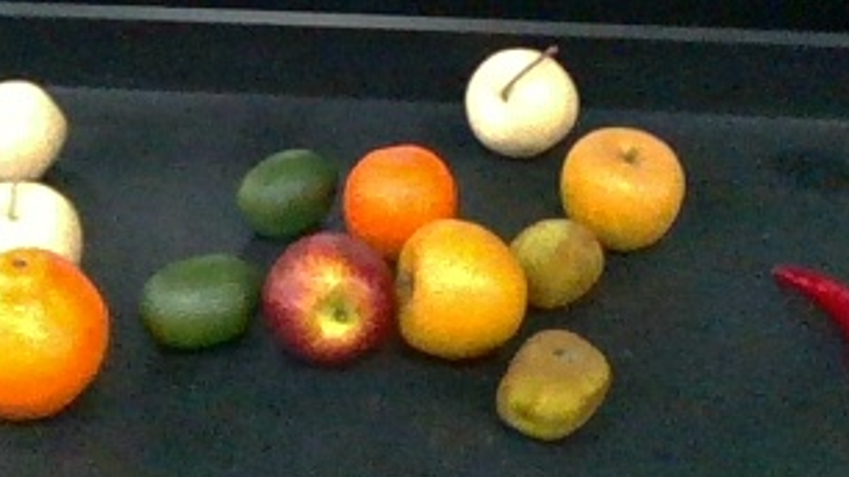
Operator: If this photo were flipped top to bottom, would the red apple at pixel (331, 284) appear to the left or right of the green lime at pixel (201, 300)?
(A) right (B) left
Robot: A
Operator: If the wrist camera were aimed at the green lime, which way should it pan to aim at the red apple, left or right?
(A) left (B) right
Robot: B
